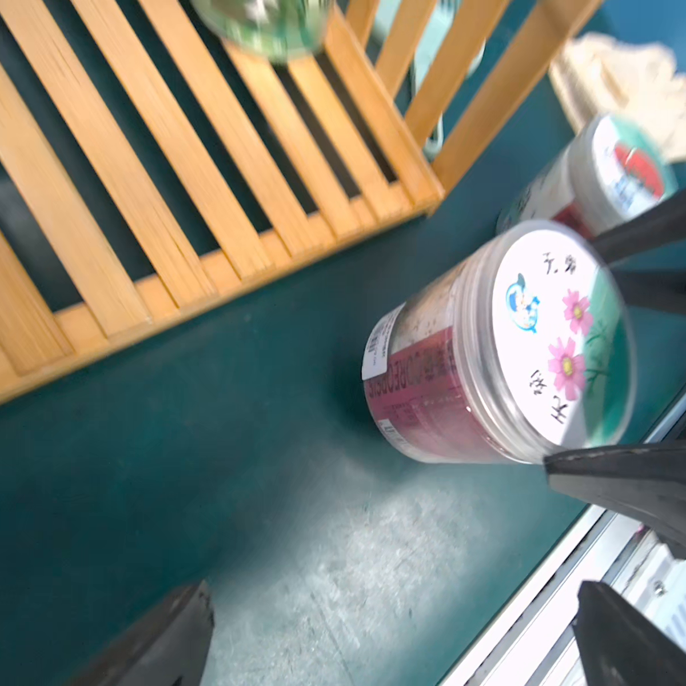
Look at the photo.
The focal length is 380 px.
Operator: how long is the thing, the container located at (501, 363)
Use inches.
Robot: approx. 4.5 in
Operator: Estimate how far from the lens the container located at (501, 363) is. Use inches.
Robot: approx. 4.7 in
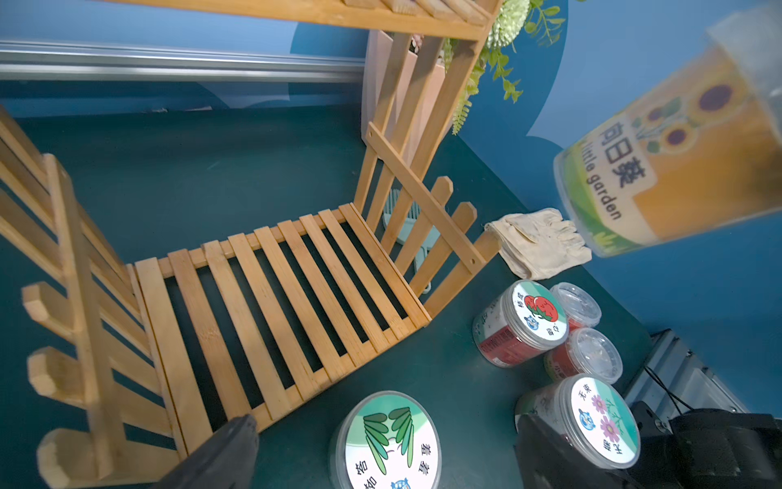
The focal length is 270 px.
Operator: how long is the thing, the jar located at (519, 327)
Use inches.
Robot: approx. 4.4 in
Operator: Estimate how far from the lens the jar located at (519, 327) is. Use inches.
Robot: approx. 12.4 in
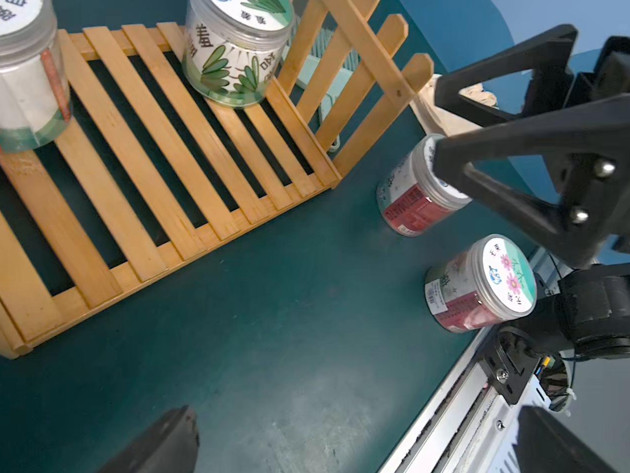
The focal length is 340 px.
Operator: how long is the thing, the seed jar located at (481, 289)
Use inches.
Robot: approx. 4.5 in
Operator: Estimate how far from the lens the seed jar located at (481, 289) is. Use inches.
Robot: approx. 12.9 in
